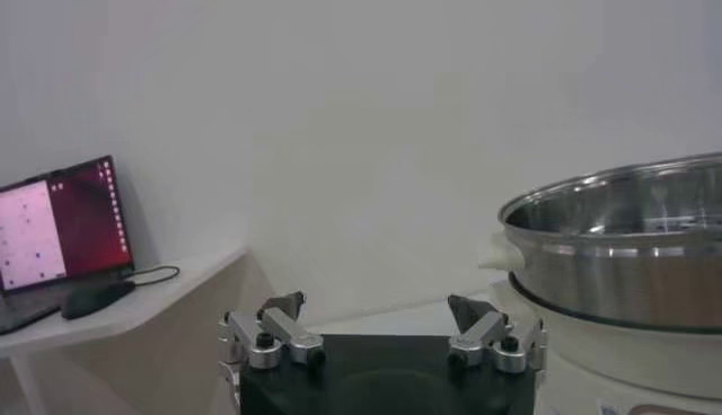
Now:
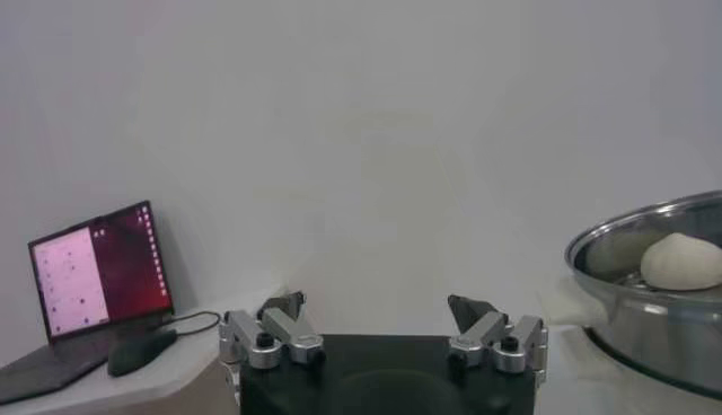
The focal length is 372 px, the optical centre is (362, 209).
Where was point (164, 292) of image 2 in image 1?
[124, 248]
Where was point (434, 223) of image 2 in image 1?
[393, 191]
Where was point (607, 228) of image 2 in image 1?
[540, 194]
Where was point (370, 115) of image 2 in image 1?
[336, 82]
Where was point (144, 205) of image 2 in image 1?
[106, 160]
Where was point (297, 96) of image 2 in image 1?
[265, 58]
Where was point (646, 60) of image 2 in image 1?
[594, 46]
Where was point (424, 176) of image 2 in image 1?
[386, 145]
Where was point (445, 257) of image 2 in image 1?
[401, 224]
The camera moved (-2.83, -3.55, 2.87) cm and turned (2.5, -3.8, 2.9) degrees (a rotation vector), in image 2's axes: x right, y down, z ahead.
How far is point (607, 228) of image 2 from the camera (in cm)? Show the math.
Same point in image 1: (540, 194)
Lens distortion: small
Without the rotation = (540, 194) rotated by (-2.5, 3.8, -2.9) degrees = (570, 200)
Disparity in x = 570 - 607 = -37 px
Pixels from centre = 570 - 362 = 208 px
Depth = (focal length × move right - pixels from centre × move ahead) / disparity = (372 × (-2.83) - 208 × 2.87) / (-37) = (-1052.76 - 596.96) / (-37) = -1649.72 / (-37) = 44.6 cm
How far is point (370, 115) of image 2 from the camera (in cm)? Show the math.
Same point in image 1: (336, 82)
Lens distortion: small
Without the rotation = (336, 82) rotated by (-2.5, 3.8, -2.9) degrees = (355, 101)
Disparity in x = 355 - 370 = -15 px
Pixels from centre = 355 - 362 = -7 px
Depth = (focal length × move right - pixels from centre × move ahead) / disparity = (372 × (-2.83) - (-7) × 2.87) / (-15) = (-1052.76 - (-20.09)) / (-15) = -1032.67 / (-15) = 68.8 cm
